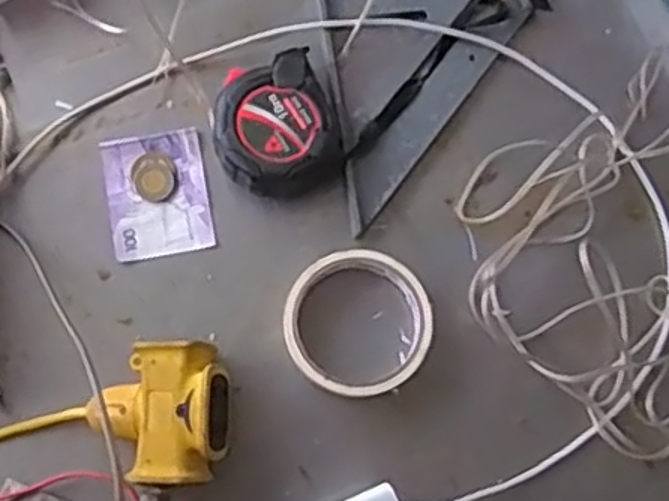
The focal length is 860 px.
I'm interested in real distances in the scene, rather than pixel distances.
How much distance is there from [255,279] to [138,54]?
0.178 meters

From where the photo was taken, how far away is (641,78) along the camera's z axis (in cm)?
61.0

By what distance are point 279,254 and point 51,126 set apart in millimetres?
178

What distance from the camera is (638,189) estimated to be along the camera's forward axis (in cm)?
57.5

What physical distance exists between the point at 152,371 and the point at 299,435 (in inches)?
4.69

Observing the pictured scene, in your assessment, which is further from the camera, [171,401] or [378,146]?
[378,146]

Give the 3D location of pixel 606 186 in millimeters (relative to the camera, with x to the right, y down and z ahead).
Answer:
(179, -42, 573)

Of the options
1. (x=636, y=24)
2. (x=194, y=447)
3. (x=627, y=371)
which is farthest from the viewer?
(x=636, y=24)

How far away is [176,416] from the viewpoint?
489 mm

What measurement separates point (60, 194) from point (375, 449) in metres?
0.272

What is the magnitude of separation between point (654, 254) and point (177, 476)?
0.332 m

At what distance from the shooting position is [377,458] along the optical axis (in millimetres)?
566

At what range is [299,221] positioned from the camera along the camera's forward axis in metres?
0.557

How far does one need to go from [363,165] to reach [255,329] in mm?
129

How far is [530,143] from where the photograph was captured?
583mm

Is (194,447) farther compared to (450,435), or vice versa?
(450,435)

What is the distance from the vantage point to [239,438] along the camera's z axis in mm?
561

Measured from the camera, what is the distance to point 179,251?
55.9 cm

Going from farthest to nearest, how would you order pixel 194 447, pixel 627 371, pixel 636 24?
pixel 636 24 → pixel 627 371 → pixel 194 447

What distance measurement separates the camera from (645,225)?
1.873 ft

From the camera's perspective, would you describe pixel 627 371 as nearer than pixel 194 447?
No

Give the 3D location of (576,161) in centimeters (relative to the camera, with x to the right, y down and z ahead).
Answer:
(15.6, -5.8, 56.2)

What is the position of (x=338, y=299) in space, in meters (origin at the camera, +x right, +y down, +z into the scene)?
(0.002, 0.031, 0.552)
